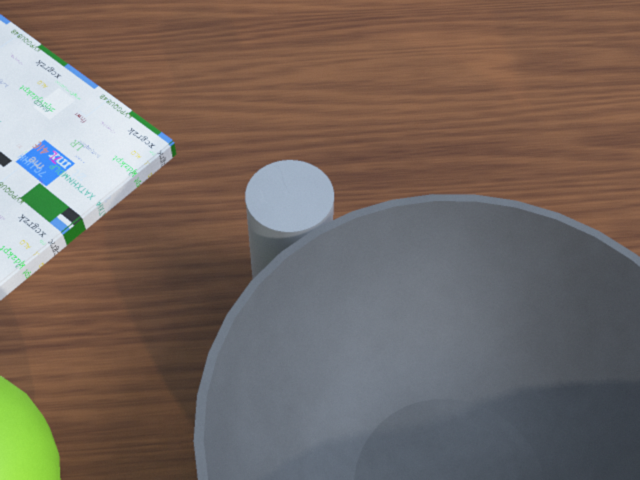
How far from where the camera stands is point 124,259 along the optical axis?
0.415 meters

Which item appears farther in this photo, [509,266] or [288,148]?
[288,148]

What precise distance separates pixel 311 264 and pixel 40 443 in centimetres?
10.8

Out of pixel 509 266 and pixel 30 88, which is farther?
pixel 30 88

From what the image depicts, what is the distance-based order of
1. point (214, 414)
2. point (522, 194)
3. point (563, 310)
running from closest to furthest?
1. point (214, 414)
2. point (563, 310)
3. point (522, 194)

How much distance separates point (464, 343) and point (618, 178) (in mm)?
118

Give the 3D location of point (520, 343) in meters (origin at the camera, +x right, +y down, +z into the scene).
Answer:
(0.076, 0.039, 0.376)

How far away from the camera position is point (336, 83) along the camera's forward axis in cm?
47.0

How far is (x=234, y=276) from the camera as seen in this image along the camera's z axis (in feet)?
1.348

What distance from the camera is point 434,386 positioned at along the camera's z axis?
0.379m

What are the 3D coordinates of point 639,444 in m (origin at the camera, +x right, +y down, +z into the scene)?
(0.111, 0.071, 0.348)

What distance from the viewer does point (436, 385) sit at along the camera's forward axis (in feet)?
1.244

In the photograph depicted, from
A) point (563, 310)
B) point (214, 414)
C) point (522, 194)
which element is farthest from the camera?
point (522, 194)

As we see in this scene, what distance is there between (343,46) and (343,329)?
0.170 meters

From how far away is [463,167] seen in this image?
1.455 feet

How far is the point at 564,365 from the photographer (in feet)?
1.213

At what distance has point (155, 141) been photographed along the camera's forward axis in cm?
43.8

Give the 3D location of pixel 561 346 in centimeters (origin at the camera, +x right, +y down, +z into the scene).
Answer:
(9.0, 3.9, 37.0)

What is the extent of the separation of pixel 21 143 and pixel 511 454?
24.5 cm

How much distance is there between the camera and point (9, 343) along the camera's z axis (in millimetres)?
393

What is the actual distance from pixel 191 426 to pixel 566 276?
14.9 cm
